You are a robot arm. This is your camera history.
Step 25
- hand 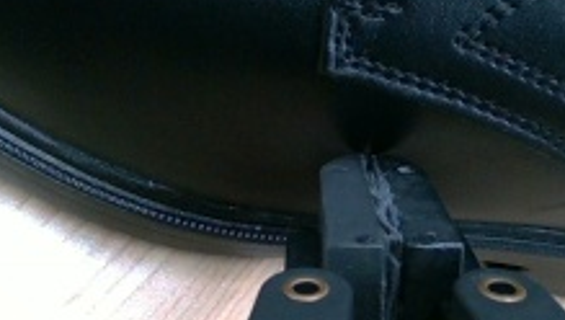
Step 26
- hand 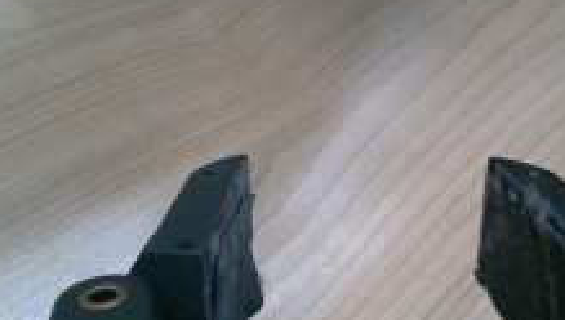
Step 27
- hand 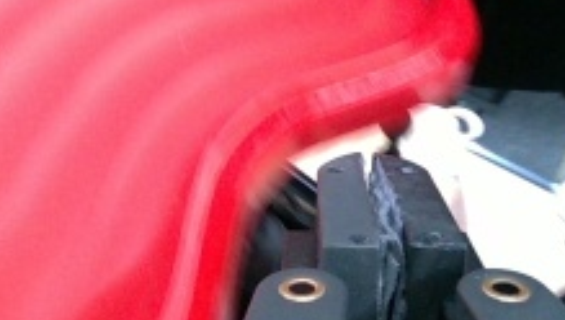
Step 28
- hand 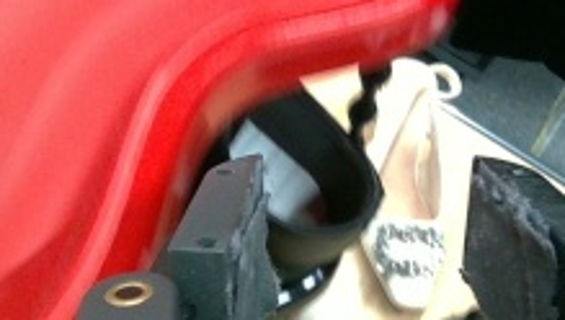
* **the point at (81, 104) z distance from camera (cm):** 15.3
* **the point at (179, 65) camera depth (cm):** 14.5
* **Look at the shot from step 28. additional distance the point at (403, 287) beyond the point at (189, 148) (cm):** 28.6
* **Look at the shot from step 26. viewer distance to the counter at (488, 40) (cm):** 23.2
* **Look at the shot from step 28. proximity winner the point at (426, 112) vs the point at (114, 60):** point at (114, 60)
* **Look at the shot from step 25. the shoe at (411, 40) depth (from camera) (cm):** 8.3
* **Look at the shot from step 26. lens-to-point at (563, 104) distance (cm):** 22.6
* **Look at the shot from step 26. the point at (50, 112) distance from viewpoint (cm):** 16.6
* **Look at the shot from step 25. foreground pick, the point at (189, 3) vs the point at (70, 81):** point at (189, 3)
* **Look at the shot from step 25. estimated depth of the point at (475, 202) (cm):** 10.6
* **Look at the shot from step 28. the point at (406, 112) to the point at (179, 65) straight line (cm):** 41.1
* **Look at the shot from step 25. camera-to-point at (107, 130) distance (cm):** 9.7
